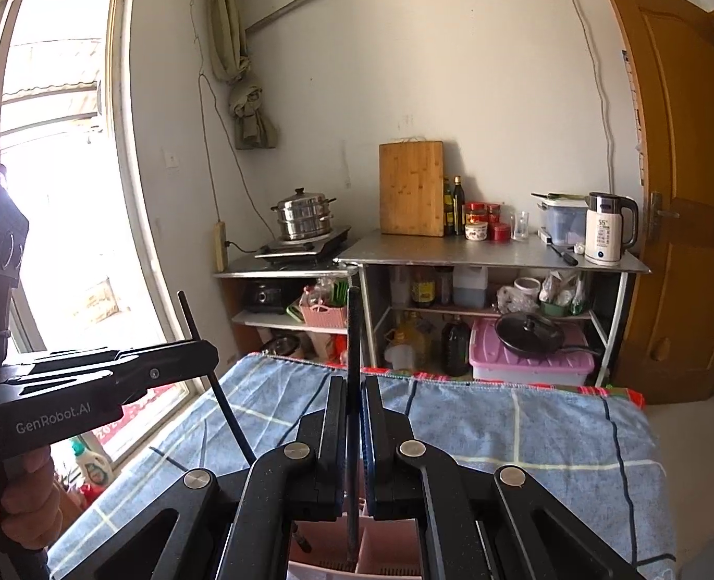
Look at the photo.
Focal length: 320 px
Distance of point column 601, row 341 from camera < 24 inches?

no

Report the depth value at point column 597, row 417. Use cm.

34.9 centimetres from the camera.

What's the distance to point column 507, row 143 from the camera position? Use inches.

It's roughly 47.5 inches from the lens.

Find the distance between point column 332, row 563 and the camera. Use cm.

23.8 centimetres.

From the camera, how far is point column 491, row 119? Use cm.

119.5 centimetres or so.

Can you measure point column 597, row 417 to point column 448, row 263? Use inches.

Straight line: 30.8 inches.

